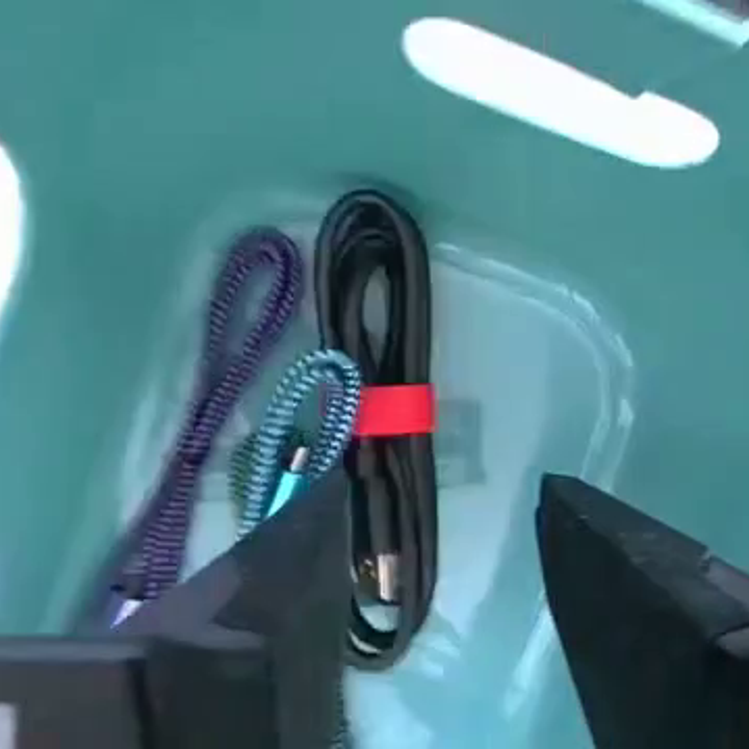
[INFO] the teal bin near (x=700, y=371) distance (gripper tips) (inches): 5
